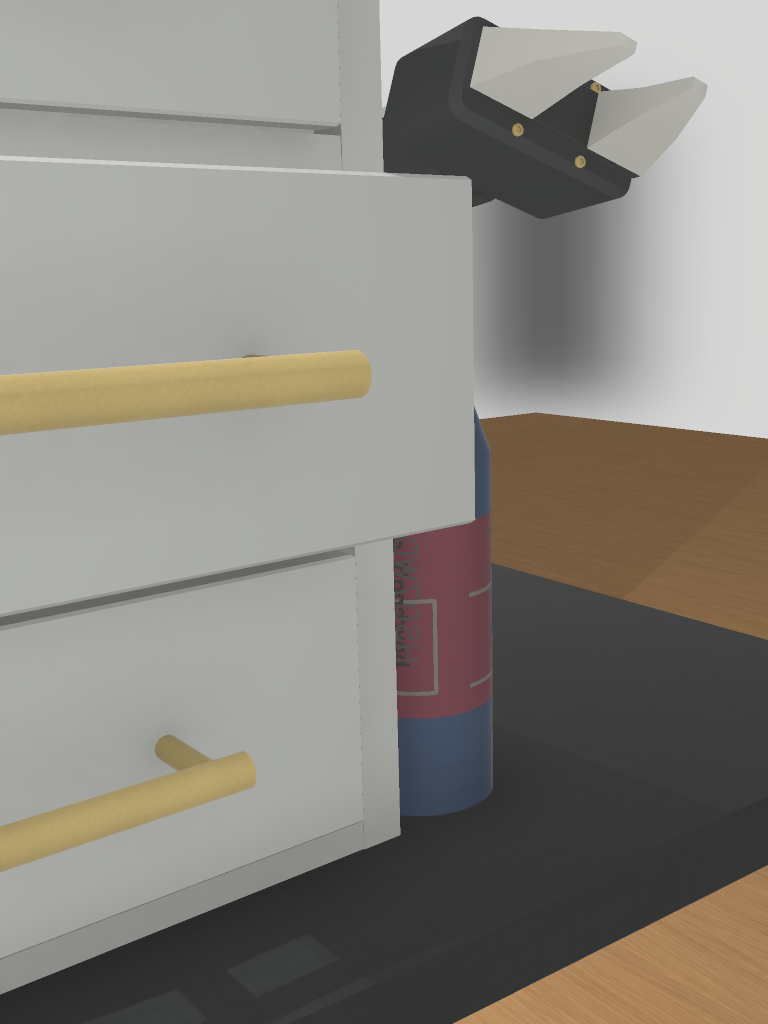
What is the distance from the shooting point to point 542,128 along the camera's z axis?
46.5cm

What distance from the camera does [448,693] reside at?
43.2cm

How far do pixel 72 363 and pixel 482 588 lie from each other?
224 mm

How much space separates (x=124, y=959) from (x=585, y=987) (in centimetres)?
109.6

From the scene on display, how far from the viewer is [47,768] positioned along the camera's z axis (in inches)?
12.68

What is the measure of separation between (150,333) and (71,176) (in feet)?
0.123

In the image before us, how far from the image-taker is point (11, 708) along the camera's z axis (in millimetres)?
313

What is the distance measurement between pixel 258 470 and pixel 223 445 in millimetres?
12

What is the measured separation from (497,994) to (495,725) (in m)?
0.167

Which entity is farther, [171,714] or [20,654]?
[171,714]

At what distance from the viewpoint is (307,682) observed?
0.375m

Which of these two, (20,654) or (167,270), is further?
(20,654)

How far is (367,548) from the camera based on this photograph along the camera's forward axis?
39.7cm

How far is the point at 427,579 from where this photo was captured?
0.422 m

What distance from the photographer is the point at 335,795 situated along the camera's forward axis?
15.31 inches

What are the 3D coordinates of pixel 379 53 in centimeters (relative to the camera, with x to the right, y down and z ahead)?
(-0.1, -14.9, 37.1)

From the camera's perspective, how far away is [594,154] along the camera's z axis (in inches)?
18.83

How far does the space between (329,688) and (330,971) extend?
8.8cm

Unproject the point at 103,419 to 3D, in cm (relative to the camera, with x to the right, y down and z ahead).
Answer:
(-5.4, -1.8, 21.8)

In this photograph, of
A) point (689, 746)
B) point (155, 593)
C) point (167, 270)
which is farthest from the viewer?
point (689, 746)

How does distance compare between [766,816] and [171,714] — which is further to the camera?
[766,816]

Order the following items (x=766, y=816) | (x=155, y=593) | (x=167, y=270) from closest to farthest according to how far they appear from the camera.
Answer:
(x=167, y=270)
(x=155, y=593)
(x=766, y=816)

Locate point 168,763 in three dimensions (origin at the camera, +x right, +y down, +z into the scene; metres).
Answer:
(-0.064, 0.074, 0.337)
